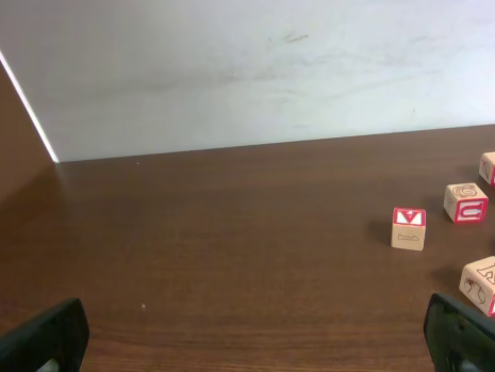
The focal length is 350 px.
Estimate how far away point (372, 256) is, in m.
0.348
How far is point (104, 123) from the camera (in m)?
0.665
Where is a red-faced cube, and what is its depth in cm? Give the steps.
Position in the image: (466, 201)
Edge pixels: (466, 183), (466, 222)
Apparent span = 222 − 183 = 39 px
True span ≈ 4.1 cm
Distance = focal length × true span ÷ apparent span = 350 × 4.1 ÷ 39 = 36.8 cm
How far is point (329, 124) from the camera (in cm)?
60.5
